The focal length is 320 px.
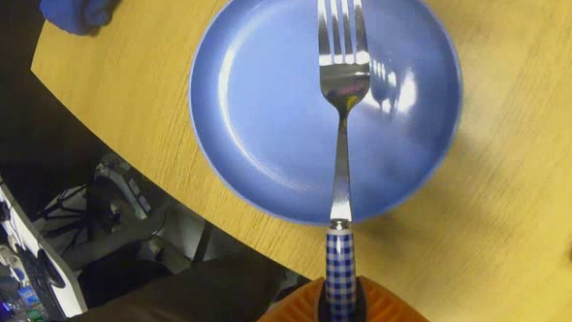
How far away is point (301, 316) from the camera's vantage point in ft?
0.34

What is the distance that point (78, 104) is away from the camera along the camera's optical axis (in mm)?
367

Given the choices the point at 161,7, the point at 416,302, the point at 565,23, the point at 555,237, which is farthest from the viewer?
the point at 161,7

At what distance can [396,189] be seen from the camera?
0.20 meters

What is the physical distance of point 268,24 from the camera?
0.738 feet

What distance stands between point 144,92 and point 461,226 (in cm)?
32.6

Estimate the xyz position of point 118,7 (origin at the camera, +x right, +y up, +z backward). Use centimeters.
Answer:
(-21.7, 20.9, -30.7)

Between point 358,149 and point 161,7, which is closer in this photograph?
point 358,149

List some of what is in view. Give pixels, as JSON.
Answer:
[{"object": "fork", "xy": [342, 86]}]

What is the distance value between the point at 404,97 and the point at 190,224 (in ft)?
3.93

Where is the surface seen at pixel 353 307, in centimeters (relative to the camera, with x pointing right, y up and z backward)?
(2.4, -6.7, -11.2)

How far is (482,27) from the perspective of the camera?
0.17 meters

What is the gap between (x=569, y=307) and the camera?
17.6cm

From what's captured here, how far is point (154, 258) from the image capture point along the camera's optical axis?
1184mm

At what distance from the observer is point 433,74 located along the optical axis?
0.602 ft

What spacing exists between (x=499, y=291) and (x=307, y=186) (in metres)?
0.20

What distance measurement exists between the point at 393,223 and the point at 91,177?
1432 mm

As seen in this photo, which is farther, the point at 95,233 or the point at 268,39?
the point at 95,233
